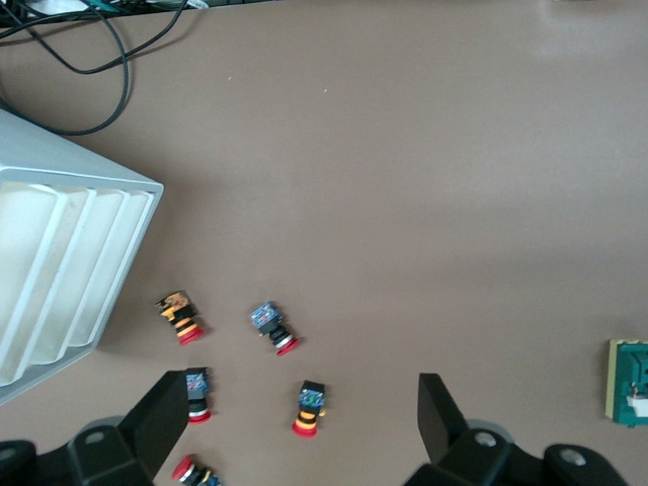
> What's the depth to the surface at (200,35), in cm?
Around 56.0cm
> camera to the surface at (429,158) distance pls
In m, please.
Around 0.568m
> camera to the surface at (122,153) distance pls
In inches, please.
Around 22.9in
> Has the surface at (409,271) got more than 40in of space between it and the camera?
No
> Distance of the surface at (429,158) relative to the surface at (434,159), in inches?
Around 0.3in
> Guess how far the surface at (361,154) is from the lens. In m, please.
Around 0.571m
